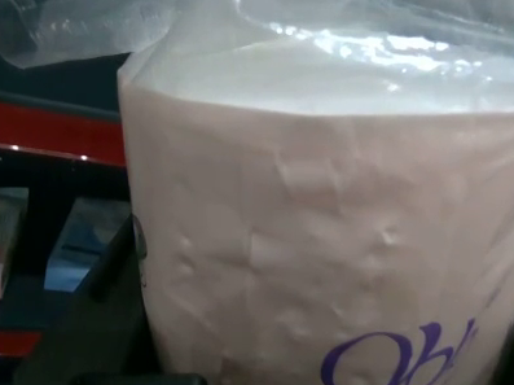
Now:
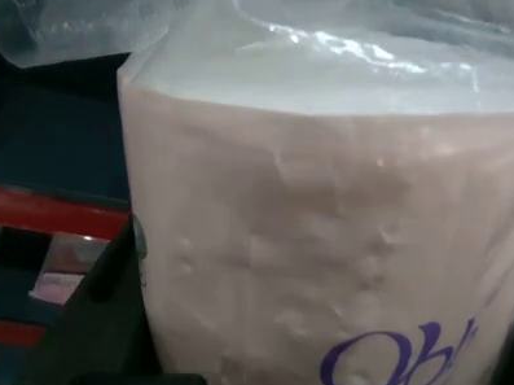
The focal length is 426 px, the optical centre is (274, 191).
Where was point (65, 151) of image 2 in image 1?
out of view
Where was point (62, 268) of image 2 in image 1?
out of view
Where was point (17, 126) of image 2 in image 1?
out of view
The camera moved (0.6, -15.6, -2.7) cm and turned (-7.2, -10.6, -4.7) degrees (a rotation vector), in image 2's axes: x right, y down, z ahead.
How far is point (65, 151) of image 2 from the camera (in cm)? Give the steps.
Same point in image 1: out of view, so can't triangulate
Depth by eye ≈ 41.1 cm
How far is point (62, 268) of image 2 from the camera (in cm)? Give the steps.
Same point in image 1: out of view, so can't triangulate
Depth by eye ≈ 69.5 cm
